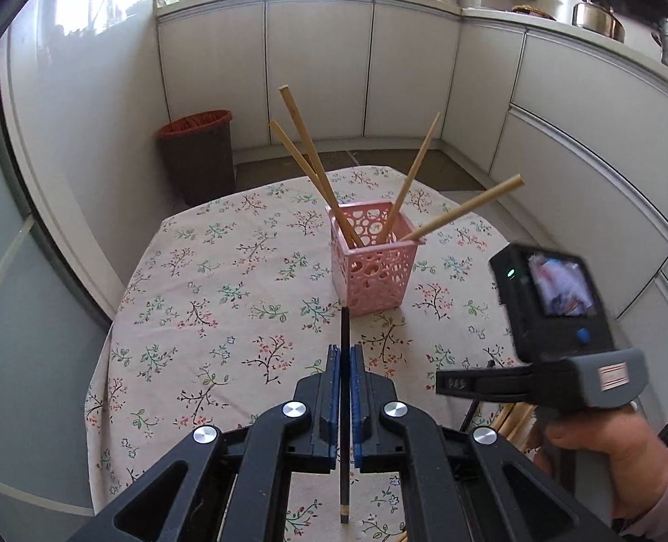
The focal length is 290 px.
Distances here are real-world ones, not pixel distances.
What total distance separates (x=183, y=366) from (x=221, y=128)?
77.2cm

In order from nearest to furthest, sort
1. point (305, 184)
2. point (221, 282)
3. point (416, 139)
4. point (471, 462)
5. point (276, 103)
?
1. point (471, 462)
2. point (221, 282)
3. point (305, 184)
4. point (276, 103)
5. point (416, 139)

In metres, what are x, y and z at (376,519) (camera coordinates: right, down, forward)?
(0.033, 0.206, 0.168)

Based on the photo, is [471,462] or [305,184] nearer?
[471,462]

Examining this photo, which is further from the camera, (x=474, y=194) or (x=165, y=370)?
(x=474, y=194)

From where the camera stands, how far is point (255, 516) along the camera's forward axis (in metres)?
0.036

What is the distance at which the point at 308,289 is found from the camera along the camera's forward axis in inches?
13.40

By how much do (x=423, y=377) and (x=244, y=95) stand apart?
109.8 centimetres

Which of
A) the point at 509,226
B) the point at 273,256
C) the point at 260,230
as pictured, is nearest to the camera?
the point at 273,256

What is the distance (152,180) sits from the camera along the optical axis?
0.747m

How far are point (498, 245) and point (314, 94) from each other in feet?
3.066

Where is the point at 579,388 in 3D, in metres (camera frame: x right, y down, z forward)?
(0.109, 0.051, 0.083)

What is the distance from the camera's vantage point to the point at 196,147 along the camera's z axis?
2.458 feet

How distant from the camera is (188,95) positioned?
0.829 m

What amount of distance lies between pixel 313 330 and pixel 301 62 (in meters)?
1.021

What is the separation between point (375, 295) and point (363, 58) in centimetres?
104.8

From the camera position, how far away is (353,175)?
50.4 cm

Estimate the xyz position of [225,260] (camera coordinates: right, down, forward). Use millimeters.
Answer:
(-149, -15, 372)

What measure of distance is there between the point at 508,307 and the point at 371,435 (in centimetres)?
12.9

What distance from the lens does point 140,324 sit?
29.8 centimetres

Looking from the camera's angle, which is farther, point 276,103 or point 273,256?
point 276,103

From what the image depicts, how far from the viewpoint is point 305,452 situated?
6.2cm

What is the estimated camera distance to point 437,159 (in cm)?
121.7
